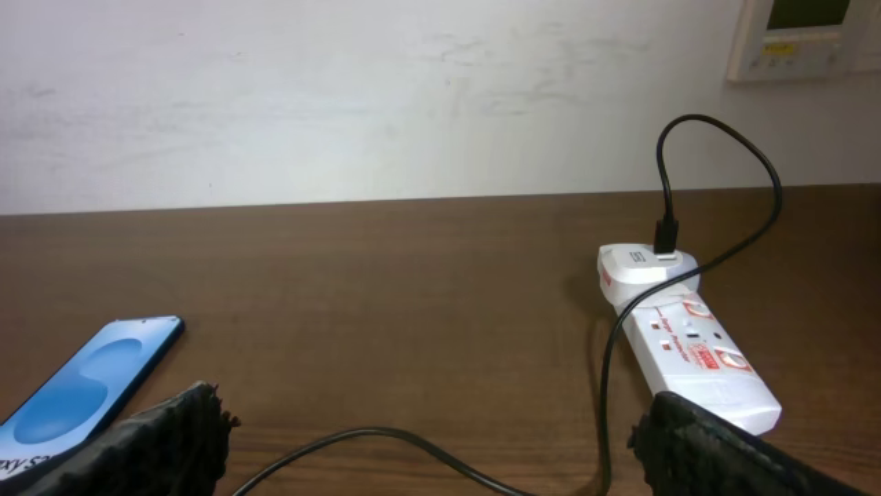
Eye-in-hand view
### Estimate how much forward motion is left before the fingertips draw level with the phone at (x=75, y=405). I need it in meters. Reply in plain English.
Around 0.168 m to go.

### Say whether the arm needs to shift left or right to align with the white adapter at (x=695, y=365). Reply in plain English.
From what I can see, right.

### Gripper needs to go left or right to reach the phone at (x=75, y=405)? Reply in plain English.
Easy: left.

### how far forward must the claw go to be level with the white adapter at (x=695, y=365)
I need it in meters. Reply in plain English.
0.162 m or so.

